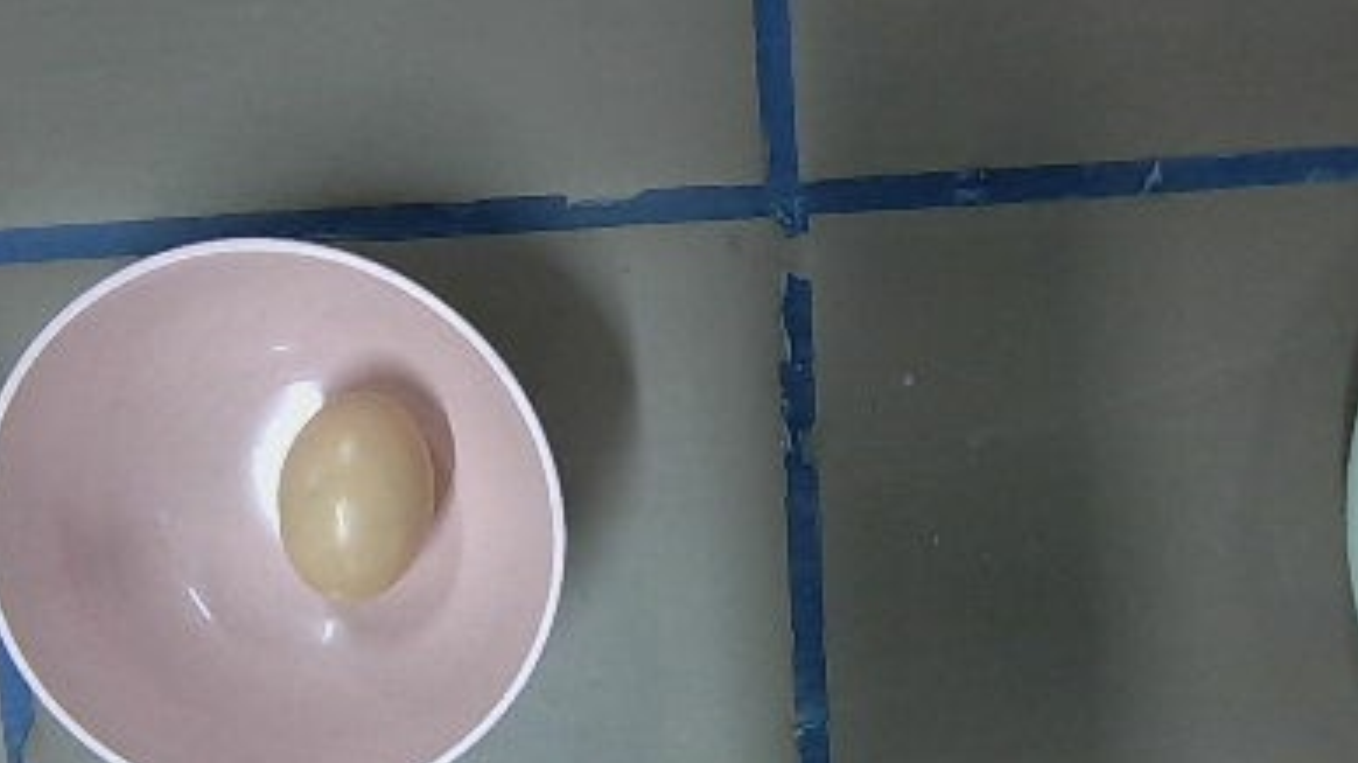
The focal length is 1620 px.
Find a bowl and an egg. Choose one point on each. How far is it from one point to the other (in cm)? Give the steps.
Bowl: pixel (131, 614), depth ≈ 44.9 cm
Egg: pixel (351, 495), depth ≈ 43.7 cm
Offset in the image plane ≈ 7.2 cm
Depth offset = 44.9 - 43.7 = 1.2 cm
Total distance = sqrt(offset in the image plane^2 + depth offset^2) = sqrt(7.2^2 + 1.2^2) = 7.3 cm
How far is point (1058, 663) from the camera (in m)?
0.483
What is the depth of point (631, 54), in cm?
45.4
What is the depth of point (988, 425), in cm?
47.1
